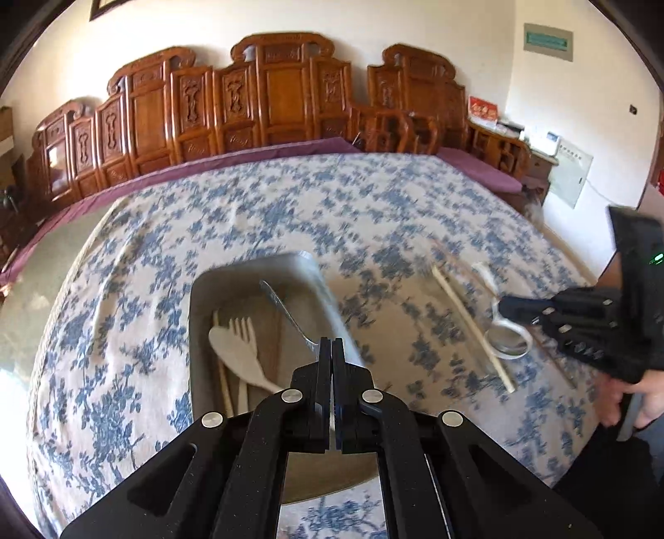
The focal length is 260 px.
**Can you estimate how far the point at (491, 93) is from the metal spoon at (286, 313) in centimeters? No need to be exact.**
210 centimeters

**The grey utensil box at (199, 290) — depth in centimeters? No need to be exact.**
22 centimeters

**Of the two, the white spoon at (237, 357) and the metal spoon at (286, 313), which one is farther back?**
the metal spoon

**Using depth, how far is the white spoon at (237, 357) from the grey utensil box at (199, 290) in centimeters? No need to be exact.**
7 centimeters

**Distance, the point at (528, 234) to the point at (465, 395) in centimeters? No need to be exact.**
43 centimeters

